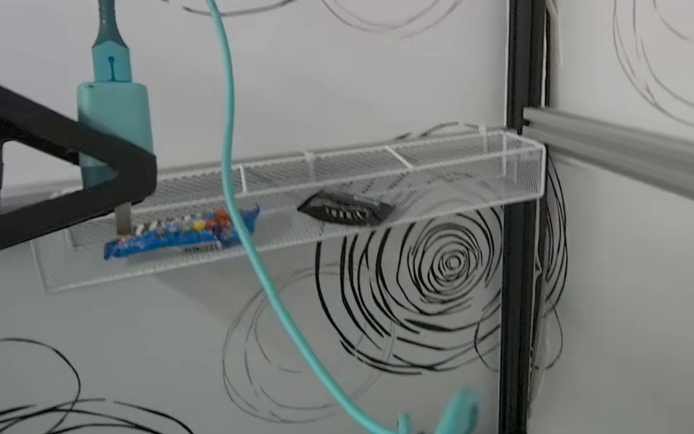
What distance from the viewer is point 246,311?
0.568 meters

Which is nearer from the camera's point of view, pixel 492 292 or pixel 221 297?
pixel 221 297

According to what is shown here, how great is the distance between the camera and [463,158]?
51.4 centimetres

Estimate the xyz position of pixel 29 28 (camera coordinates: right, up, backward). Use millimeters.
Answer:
(-263, 151, -436)

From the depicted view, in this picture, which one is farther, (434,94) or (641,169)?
(434,94)

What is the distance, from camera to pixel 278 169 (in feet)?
1.610

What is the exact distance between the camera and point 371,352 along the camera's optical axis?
2.067 feet

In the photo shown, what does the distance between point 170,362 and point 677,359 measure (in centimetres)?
51.5

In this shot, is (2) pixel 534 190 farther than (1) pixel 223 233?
Yes

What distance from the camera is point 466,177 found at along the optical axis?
0.505m

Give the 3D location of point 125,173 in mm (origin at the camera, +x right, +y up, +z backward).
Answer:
(-90, 18, -215)

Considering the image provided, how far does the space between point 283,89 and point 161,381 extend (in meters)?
0.320

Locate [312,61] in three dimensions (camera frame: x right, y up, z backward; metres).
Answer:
(-0.033, 0.151, -0.502)

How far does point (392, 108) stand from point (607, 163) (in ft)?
0.756

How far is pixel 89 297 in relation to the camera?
0.519 metres

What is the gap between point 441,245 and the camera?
0.613m

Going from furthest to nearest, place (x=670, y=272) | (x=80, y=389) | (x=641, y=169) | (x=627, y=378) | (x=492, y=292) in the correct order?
(x=492, y=292) → (x=80, y=389) → (x=627, y=378) → (x=670, y=272) → (x=641, y=169)

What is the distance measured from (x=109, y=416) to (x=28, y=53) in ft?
1.137

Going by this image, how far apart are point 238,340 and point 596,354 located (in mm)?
410

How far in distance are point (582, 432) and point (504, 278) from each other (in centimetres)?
19.4

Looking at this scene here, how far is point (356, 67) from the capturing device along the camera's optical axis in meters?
0.514

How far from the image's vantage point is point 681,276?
42.1 cm

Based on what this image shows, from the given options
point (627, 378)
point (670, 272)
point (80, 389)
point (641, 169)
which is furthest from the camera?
point (80, 389)
